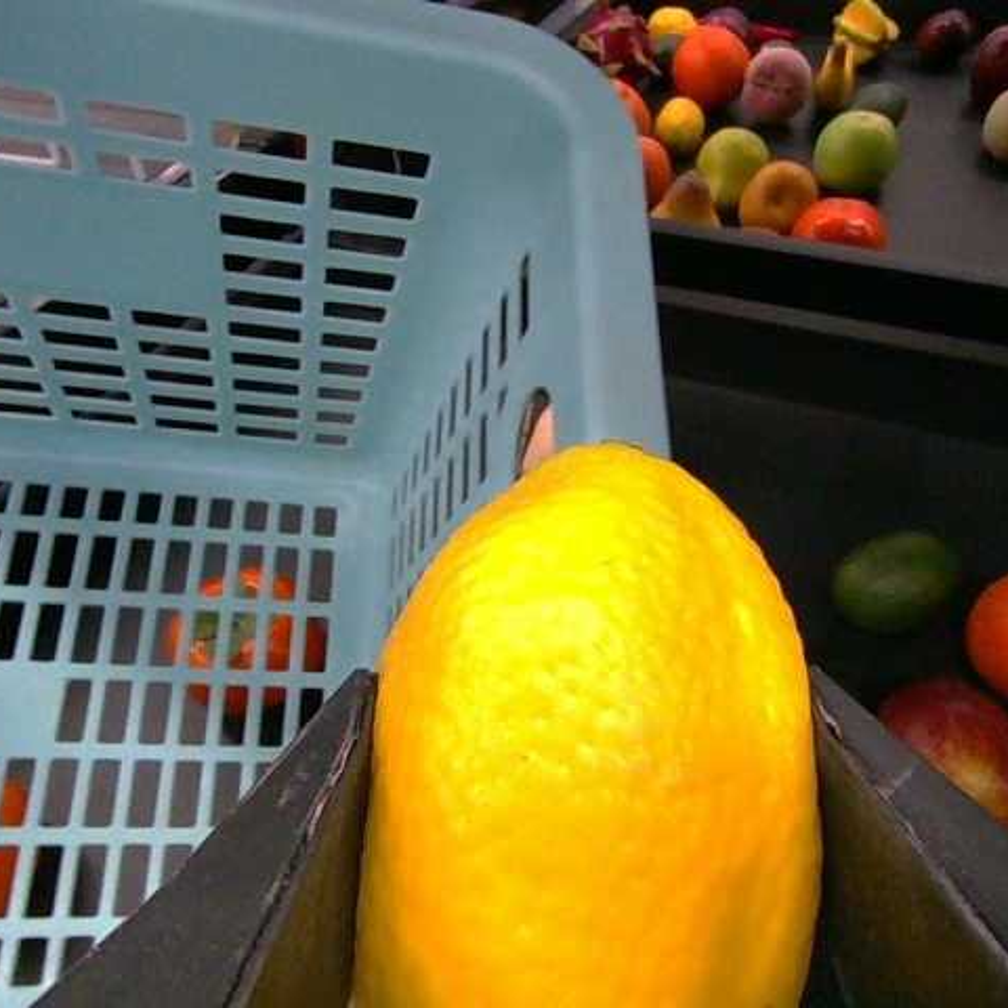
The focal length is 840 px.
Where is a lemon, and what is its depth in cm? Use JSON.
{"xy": [593, 780], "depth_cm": 7.3}
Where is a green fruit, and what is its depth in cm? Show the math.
Position in the image: (897, 578)
Edges: (838, 610), (954, 552)
Size in the image = √((954 - 838)² + (610 - 552)²) = 130 px
Physical size ≈ 7.6 cm
Distance = focal length × physical size / size in the image = 840 × 7.6 / 130 = 49.1 cm
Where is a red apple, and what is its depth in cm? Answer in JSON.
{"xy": [960, 744], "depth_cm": 39.1}
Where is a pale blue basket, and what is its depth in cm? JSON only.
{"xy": [469, 171], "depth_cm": 21.3}
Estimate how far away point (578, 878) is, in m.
0.072
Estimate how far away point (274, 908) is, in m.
0.065
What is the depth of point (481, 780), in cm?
7.4
